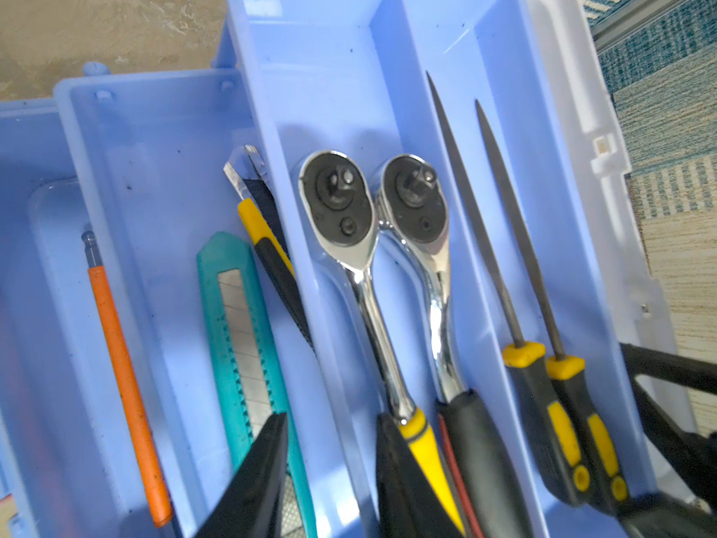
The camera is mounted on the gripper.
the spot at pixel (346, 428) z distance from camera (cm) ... 9
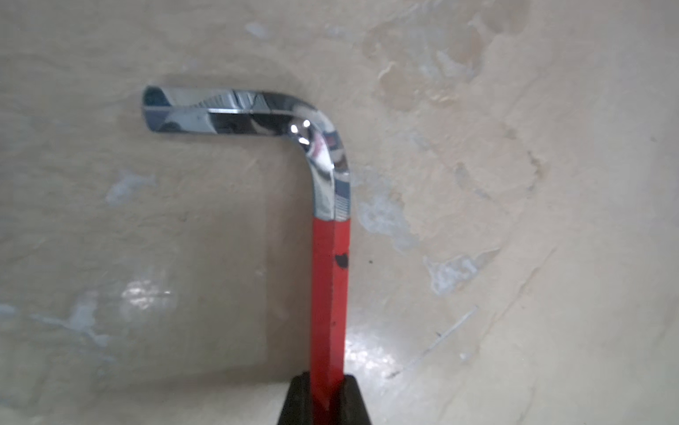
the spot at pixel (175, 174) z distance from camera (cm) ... 8
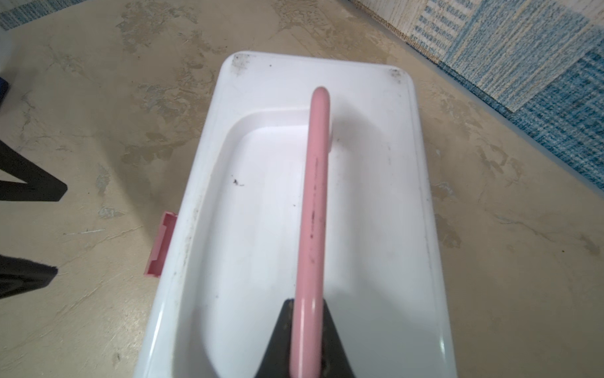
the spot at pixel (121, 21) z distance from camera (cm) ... 36
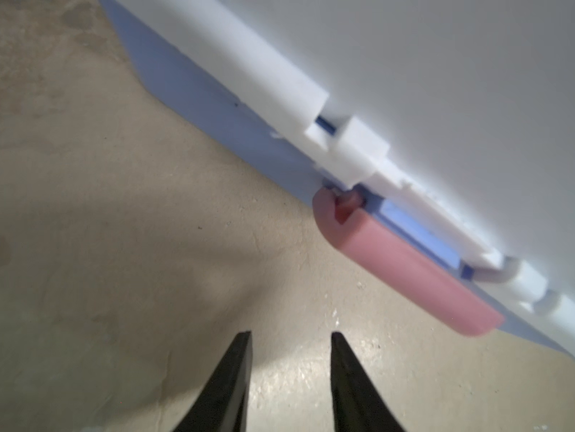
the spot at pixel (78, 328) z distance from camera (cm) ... 11
